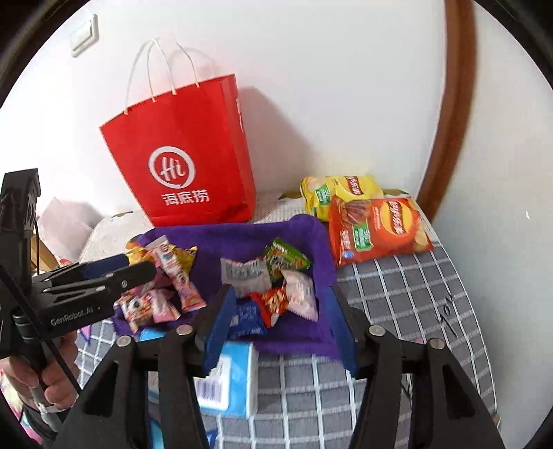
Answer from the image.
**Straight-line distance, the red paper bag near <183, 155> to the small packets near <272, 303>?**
255 millimetres

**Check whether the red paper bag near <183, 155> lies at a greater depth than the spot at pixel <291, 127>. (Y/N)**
N

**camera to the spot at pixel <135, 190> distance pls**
330 millimetres

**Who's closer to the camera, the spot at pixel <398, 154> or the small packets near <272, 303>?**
the small packets near <272, 303>

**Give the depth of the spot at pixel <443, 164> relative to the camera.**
403 millimetres

